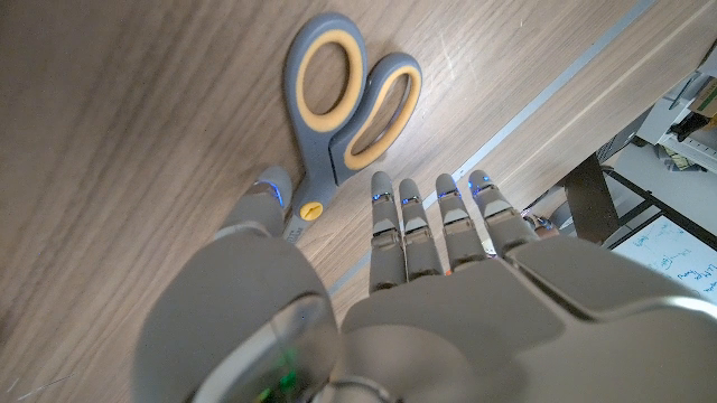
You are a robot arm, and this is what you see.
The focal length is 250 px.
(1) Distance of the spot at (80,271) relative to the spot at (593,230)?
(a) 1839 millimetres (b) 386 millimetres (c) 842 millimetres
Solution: (c)
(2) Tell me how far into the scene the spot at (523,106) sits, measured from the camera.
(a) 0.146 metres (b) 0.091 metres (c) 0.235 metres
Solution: (c)
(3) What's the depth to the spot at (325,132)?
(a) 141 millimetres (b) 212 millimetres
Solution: (a)
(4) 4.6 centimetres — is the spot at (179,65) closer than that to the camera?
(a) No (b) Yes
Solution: (a)
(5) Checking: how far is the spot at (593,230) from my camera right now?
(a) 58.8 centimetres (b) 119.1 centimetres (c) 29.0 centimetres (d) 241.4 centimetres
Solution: (a)
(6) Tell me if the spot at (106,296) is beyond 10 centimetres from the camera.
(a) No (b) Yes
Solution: (b)
